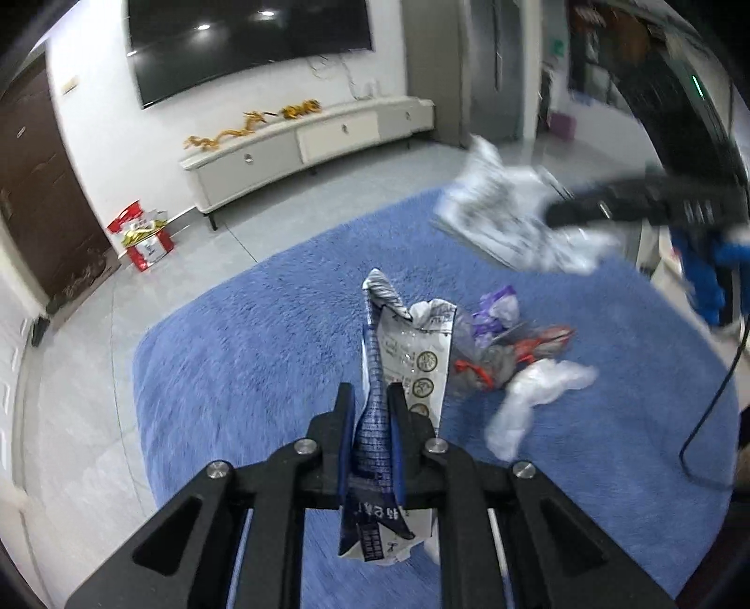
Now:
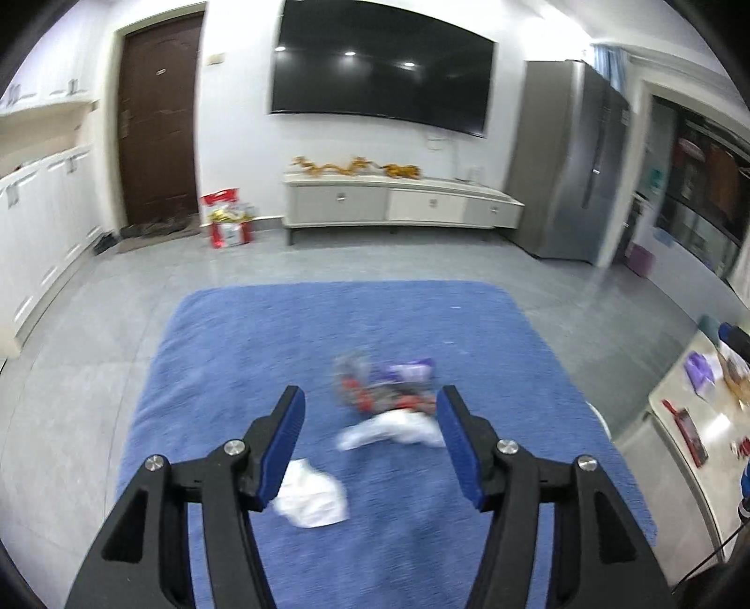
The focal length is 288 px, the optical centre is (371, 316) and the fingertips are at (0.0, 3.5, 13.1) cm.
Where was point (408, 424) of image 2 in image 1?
[550, 379]
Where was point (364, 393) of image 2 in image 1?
[482, 367]
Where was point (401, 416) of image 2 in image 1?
[537, 374]
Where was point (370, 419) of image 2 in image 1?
[509, 398]
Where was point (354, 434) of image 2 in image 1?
[512, 430]
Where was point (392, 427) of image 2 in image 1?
[538, 393]
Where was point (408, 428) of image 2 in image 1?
[553, 385]
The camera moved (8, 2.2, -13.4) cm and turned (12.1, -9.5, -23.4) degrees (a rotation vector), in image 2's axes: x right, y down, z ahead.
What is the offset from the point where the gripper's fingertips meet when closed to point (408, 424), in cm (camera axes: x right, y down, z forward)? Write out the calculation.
Same point in image 1: (550, 379)
Lens distortion: too large to triangulate
Estimated depth ≈ 27.0 cm
Right of the camera ≈ 3.7 cm
Down from the camera ≈ 10.6 cm
From the fingertips = (right, down, depth) - fingertips = (3.7, 10.6, 27.0) - (0.0, 3.5, 13.1) = (3.7, 7.1, 13.9) cm
Is that point where the fingertips would close? no
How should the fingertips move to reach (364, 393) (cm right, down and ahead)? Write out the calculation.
Same point in image 1: (482, 367)
Lens distortion: small
Corrected for the turn = (482, 367) rotated by (-12.1, 9.5, 23.4) degrees = (503, 497)
Shift in x = 503 - 364 = 139 px
Pixels from centre = 503 - 371 = 132 px
Depth = (focal length * move right - pixels from centre * move ahead) / shift = (288 * 8 - 132 * (-13.4)) / 139 = (2304 - (-1768.8)) / 139 = 4072.8 / 139 = 29.3 cm
Right of the camera ≈ -0.6 cm
Down from the camera ≈ 8.0 cm
From the fingertips = (right, down, depth) - fingertips = (-0.6, 8.0, 29.3) - (0.0, 3.5, 13.1) = (-0.6, 4.5, 16.2) cm
Is that point where the fingertips would close? no
